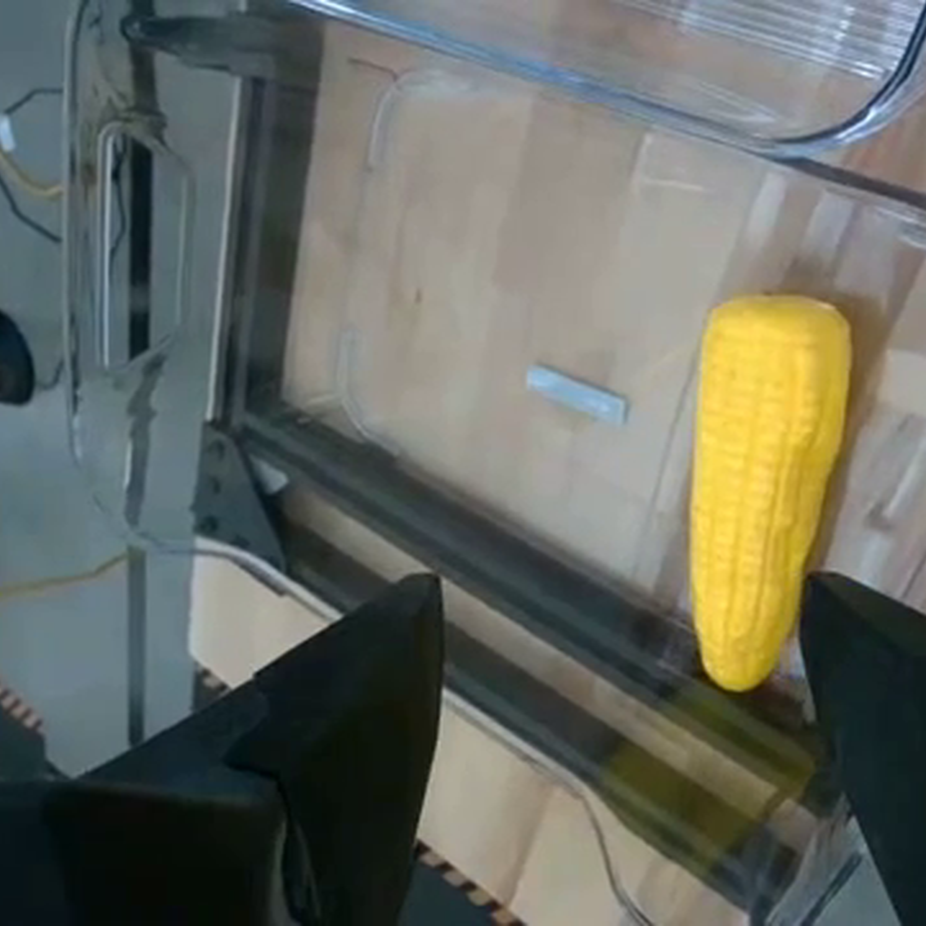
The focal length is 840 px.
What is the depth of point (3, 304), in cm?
197.3
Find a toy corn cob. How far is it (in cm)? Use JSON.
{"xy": [767, 482], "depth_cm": 23.3}
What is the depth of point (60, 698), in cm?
244.7
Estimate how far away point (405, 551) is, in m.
0.325
